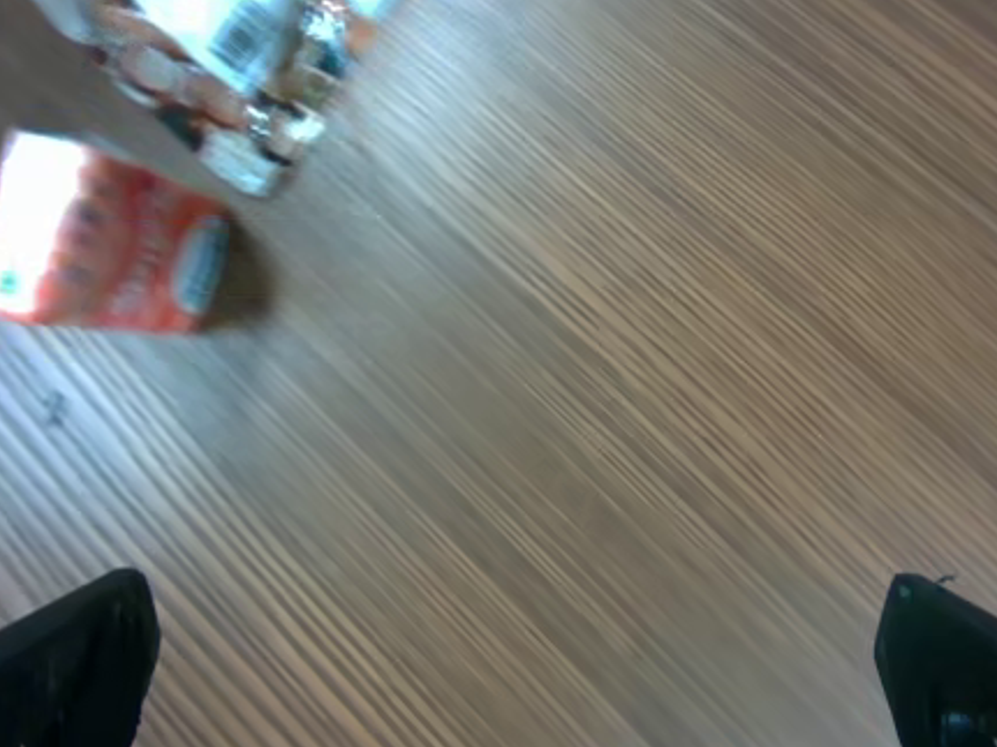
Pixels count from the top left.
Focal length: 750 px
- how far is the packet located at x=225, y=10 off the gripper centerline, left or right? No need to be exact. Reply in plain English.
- 4 inches to the left to line up with the packet located at x=225, y=10.
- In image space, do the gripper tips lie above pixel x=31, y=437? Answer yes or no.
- No.
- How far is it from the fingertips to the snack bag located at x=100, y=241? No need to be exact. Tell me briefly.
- Something like 7 inches.
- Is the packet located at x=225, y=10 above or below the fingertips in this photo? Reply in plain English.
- In the photo, the packet located at x=225, y=10 is above the fingertips.
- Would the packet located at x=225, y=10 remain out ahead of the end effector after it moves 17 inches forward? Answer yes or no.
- No.
